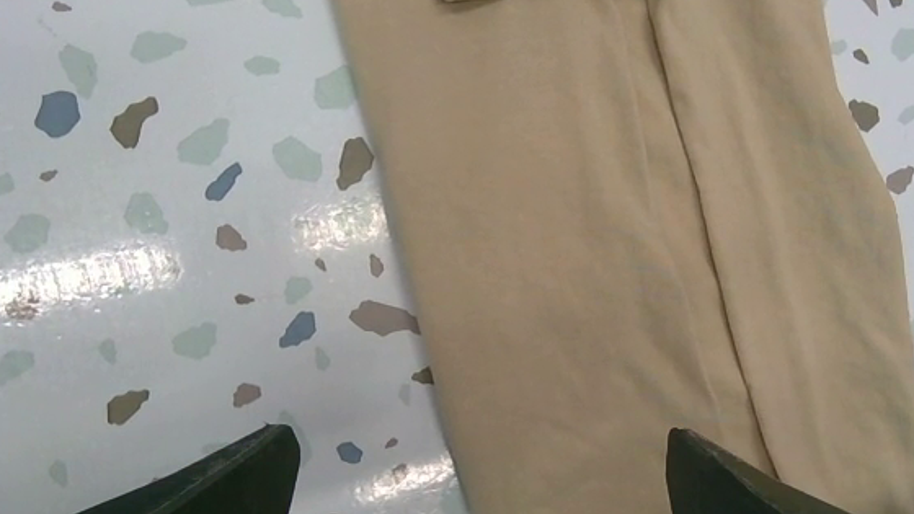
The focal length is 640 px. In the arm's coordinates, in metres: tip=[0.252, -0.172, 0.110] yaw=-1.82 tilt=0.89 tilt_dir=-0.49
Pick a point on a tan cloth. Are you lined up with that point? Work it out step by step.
Tan cloth: pixel (643, 216)
Spot straight below the gripper: (414, 402)
Error right in the image ≈ 0.095 m
Error up in the image ≈ 0.077 m
Image right, in the arm's axes = (cos(yaw), sin(yaw)) = (cos(-1.82), sin(-1.82)) = (-0.247, -0.969)
Image up, in the arm's axes = (-sin(yaw), cos(yaw)) = (0.969, -0.247)
Move = error right × image right + error up × image up = 0.095 × (-0.247, -0.969) + 0.077 × (0.969, -0.247) = (0.051, -0.111) m
Target = tip + move = (0.252, -0.172) + (0.051, -0.111) = (0.303, -0.283) m
Length of the move = √(0.051² + (-0.111)²) = 0.122 m
Lined up (within 0.02 m)? 0.122 ≥ 0.02, so no
